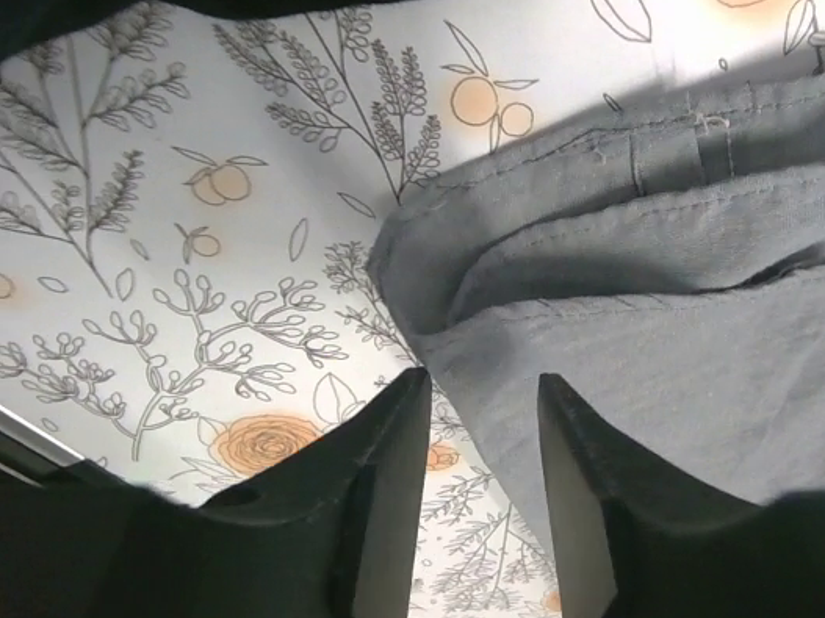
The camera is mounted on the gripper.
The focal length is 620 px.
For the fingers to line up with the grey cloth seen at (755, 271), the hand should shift 0.07 m to the right.
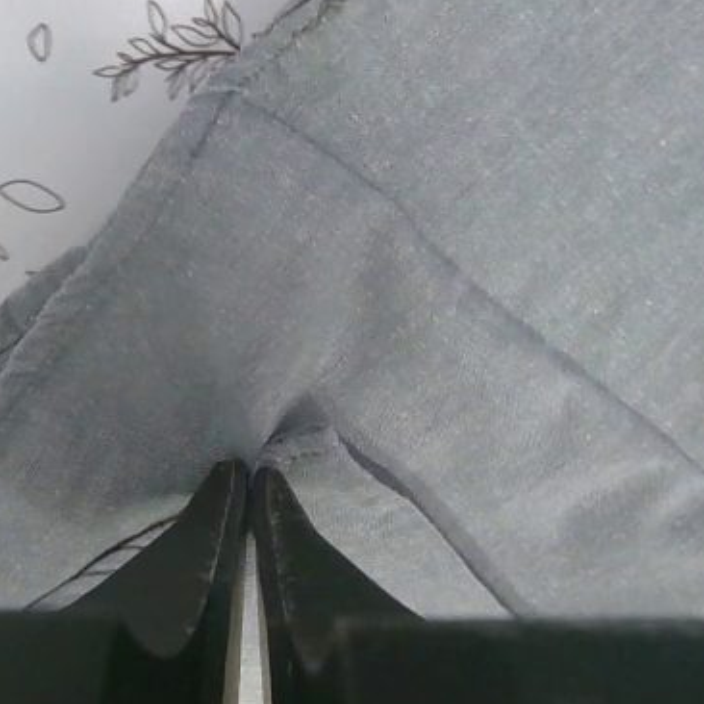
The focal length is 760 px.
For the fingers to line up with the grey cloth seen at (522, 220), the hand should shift 0.05 m to the right.
